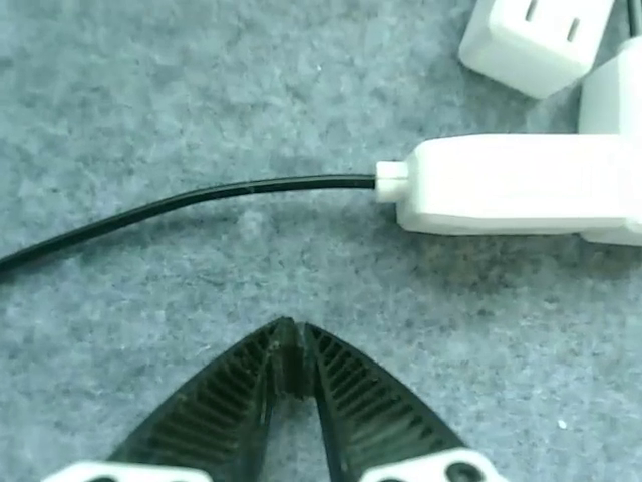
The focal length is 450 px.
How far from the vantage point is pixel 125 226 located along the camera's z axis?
0.373 ft

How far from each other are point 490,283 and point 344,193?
0.05m

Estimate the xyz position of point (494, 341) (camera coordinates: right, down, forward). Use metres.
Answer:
(0.045, 0.028, 0.126)

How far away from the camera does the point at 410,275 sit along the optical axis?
124mm

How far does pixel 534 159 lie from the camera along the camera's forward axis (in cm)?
10.2

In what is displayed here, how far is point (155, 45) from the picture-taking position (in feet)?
0.39

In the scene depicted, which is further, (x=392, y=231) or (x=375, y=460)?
(x=392, y=231)

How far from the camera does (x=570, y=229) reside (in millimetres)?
110

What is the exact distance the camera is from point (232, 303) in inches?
4.68

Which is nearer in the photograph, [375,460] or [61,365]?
[375,460]

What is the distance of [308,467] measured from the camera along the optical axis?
0.392 ft

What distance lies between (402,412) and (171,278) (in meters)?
0.07

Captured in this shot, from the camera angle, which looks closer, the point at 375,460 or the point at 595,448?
the point at 375,460

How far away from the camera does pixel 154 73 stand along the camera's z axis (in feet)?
0.39

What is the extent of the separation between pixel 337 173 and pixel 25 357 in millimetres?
92

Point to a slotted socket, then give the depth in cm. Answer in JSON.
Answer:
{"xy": [537, 34], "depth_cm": 11.0}

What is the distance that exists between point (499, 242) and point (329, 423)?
71 mm

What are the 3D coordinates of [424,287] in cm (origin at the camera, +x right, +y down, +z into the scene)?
(2.6, 1.3, 12.4)
